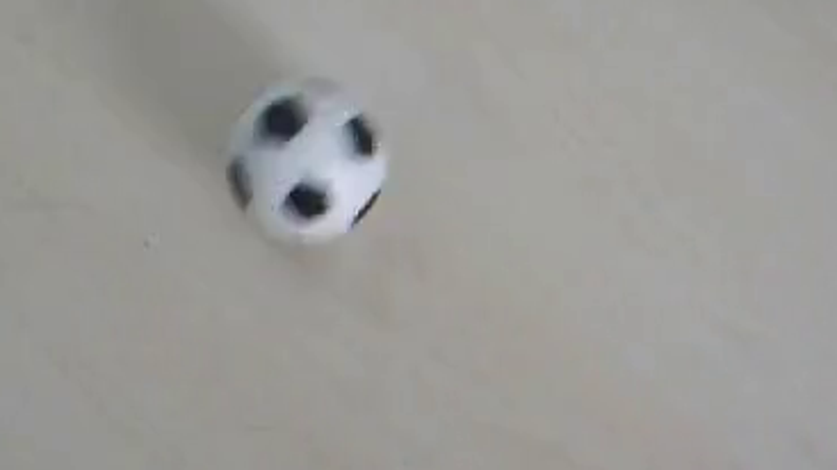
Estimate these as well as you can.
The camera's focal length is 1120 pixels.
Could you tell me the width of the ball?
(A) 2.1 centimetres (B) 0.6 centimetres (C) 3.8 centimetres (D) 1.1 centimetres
C
